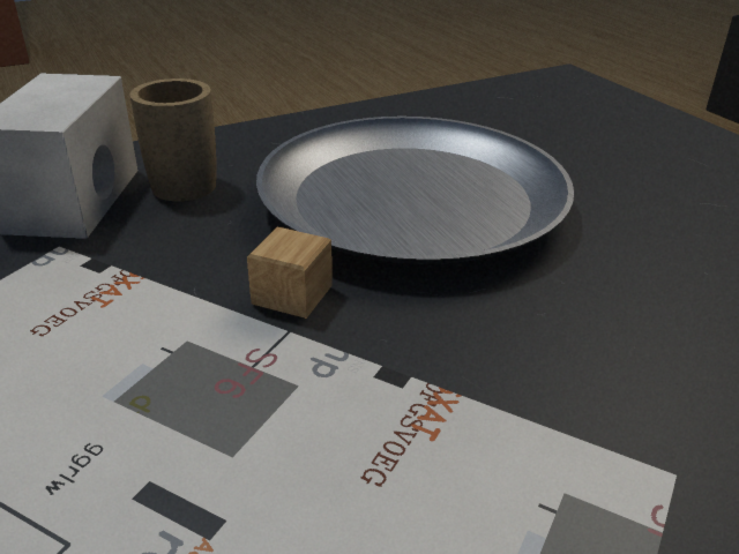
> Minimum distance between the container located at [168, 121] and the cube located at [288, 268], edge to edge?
0.091 meters.
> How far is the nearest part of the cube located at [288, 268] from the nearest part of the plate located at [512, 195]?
0.008 meters.
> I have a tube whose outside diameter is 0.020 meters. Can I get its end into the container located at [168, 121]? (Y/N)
Y.
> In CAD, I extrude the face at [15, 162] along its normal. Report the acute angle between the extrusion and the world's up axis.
90°.
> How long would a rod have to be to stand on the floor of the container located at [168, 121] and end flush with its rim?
0.054 meters.
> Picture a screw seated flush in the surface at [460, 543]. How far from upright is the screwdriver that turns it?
0°.
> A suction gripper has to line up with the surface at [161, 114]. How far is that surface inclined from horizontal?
90°.
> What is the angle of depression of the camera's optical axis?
34°.
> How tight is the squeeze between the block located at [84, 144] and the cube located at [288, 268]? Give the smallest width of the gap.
0.106 meters.
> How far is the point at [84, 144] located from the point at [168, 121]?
0.043 meters.
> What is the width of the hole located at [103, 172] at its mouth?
0.029 meters.
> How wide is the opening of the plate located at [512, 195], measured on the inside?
0.166 meters.
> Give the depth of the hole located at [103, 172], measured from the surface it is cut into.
0.011 meters.
